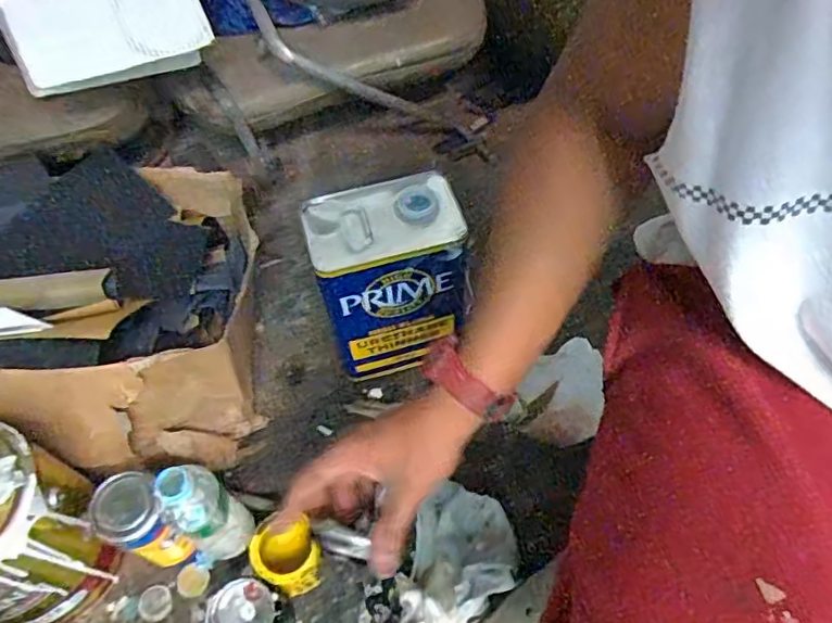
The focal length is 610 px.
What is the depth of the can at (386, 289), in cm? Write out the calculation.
Endpoints: (371, 184), (416, 366)
Actual span ≈ 23.0 cm
Span in the image = √((416 − 371)² + (366 − 184)²) = 187 px
Distance from the camera = focal length × actual span ÷ span in the image = 610 × 23.0 ÷ 187 = 75.0 cm
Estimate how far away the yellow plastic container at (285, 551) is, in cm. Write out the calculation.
Endpoints: (300, 516), (300, 595)
Actual span ≈ 8.6 cm
Span in the image = 595 − 516 = 79 px
Distance from the camera = focal length × actual span ÷ span in the image = 610 × 8.6 ÷ 79 = 66.4 cm
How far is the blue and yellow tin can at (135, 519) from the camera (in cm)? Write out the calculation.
Endpoints: (110, 476), (166, 568)
Actual span ≈ 11.6 cm
Span in the image = √((166 − 110)² + (568 − 476)²) = 108 px
Distance from the camera = focal length × actual span ÷ span in the image = 610 × 11.6 ÷ 108 = 65.5 cm
